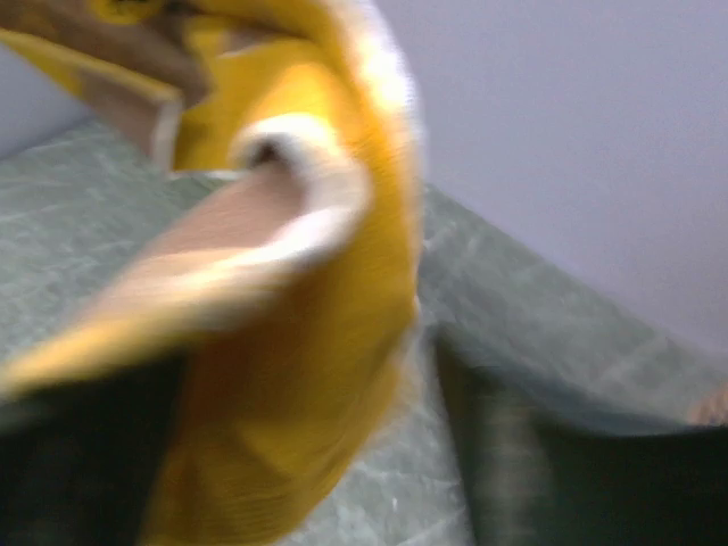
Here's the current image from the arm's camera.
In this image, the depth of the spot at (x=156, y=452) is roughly 0.116m.
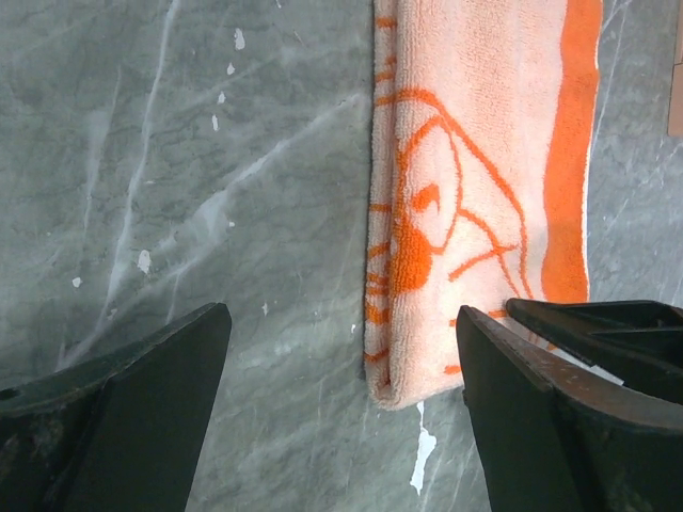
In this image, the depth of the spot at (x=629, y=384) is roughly 0.185m.
